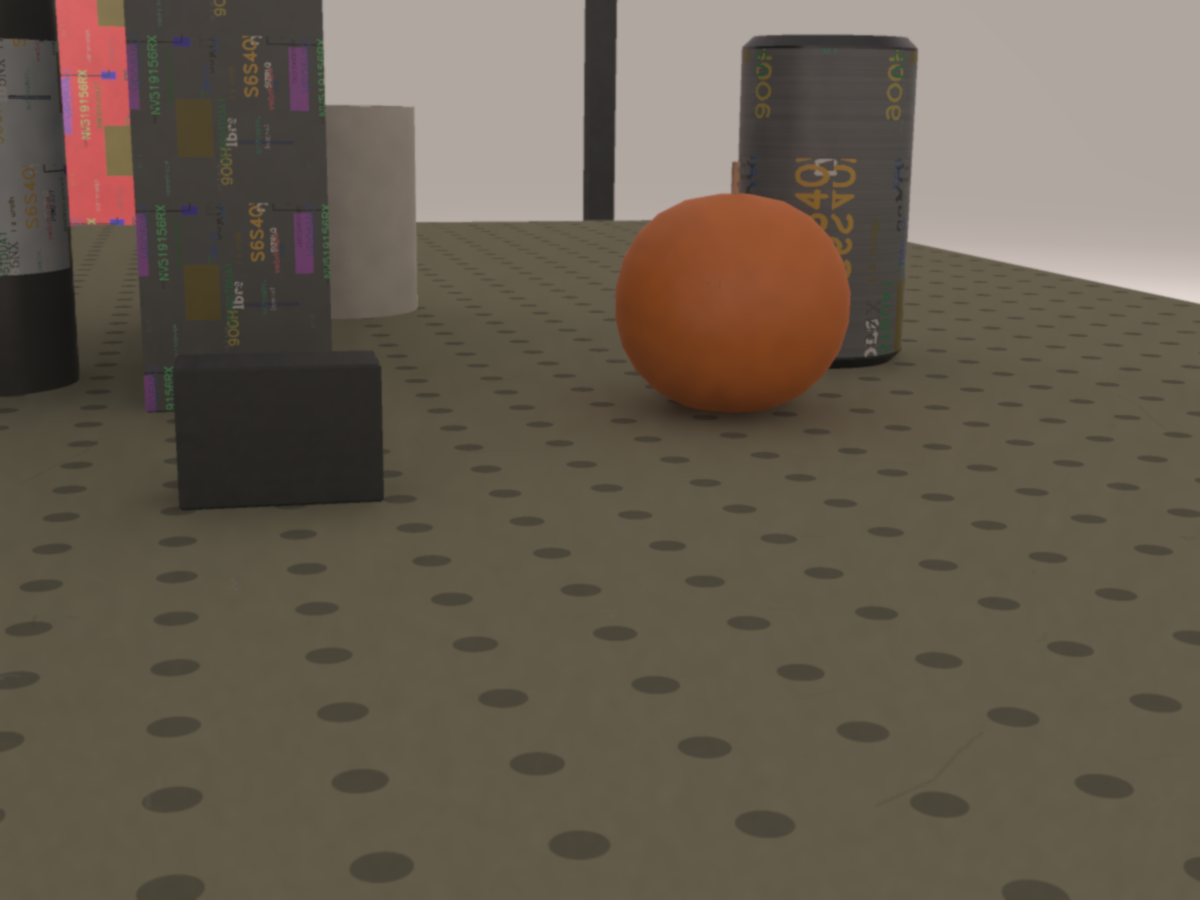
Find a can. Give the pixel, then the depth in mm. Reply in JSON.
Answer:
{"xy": [839, 161], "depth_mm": 562}

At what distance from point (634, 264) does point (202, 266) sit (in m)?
0.14

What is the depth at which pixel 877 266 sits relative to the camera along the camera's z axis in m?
0.57

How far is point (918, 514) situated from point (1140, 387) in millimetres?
211

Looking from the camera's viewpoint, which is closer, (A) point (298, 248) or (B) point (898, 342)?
(A) point (298, 248)

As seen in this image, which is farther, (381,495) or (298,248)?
(298,248)

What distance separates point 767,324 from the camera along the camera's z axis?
463 mm

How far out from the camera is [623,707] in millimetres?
259

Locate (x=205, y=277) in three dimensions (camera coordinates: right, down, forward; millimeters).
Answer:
(-124, -54, 483)

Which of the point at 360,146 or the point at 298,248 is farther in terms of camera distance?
the point at 360,146

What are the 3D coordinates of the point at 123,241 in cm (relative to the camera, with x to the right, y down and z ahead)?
(-31.9, -14.0, 103.5)

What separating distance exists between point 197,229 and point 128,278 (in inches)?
14.89

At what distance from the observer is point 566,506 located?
38.4 centimetres

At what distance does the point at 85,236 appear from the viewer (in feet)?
3.50

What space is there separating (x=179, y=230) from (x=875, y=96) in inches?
9.89

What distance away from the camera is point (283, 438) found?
1.237ft

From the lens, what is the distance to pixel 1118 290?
83.4 centimetres

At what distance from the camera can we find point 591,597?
0.32m
